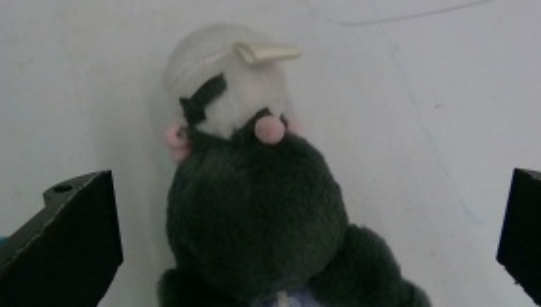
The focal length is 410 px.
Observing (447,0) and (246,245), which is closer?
(246,245)

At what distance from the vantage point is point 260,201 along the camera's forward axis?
0.13m

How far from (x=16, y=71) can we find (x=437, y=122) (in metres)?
0.20

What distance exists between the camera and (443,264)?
183 millimetres

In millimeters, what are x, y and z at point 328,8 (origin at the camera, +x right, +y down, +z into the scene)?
(31, -77, 224)

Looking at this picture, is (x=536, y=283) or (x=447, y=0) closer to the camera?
(x=536, y=283)

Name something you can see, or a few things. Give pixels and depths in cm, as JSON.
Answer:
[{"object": "plush toy", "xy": [258, 218], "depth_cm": 12.5}]

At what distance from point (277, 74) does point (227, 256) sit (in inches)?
2.50

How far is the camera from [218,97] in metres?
0.14

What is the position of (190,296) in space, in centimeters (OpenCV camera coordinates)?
(-2.7, 4.8, 13.4)

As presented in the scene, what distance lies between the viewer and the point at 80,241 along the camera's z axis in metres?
0.08

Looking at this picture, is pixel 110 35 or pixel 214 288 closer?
pixel 214 288

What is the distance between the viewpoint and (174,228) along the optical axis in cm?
13.4

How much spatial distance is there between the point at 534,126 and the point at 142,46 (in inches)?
8.05

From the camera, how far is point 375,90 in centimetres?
21.0

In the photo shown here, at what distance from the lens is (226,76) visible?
138 millimetres

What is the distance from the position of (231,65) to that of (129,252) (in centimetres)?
8.7

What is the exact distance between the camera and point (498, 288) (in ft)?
0.60
